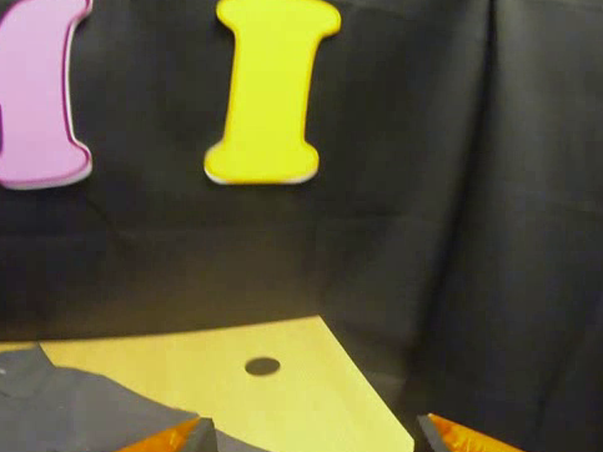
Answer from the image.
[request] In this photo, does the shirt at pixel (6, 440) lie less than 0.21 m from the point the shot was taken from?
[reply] no
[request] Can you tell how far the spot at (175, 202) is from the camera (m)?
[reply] Estimated at 0.548 m.
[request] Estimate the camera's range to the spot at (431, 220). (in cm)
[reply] About 66.6 cm from the camera.
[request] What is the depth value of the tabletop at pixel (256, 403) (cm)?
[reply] About 45.4 cm.
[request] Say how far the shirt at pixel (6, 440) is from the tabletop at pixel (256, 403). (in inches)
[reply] Roughly 13.2 in.
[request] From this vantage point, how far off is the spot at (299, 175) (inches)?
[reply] Roughly 23.2 in from the viewpoint.
